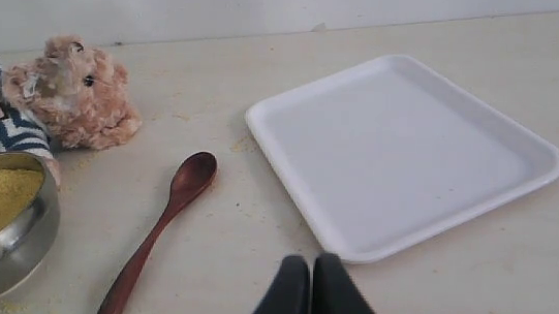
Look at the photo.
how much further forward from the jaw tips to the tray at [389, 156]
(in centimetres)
31.1
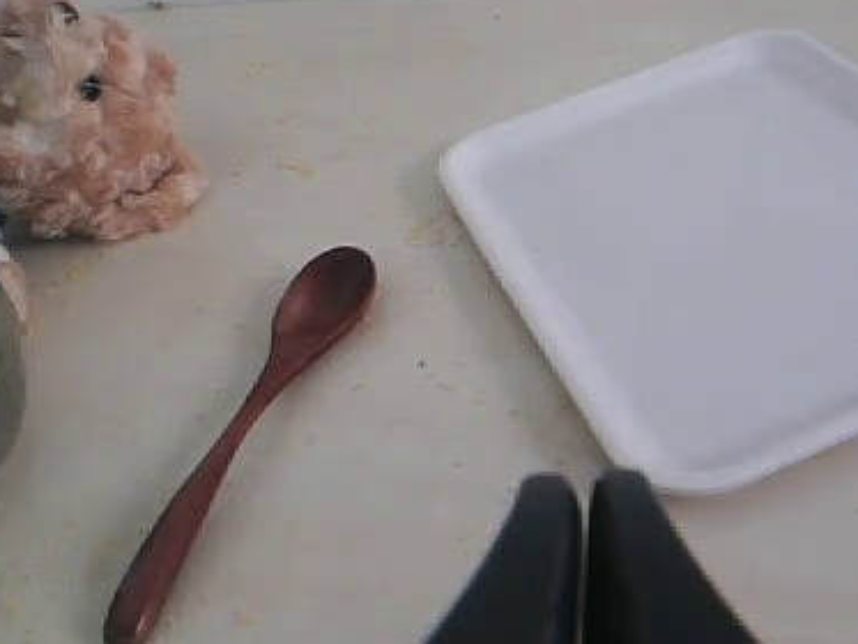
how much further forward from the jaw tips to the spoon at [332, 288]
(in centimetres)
32.3
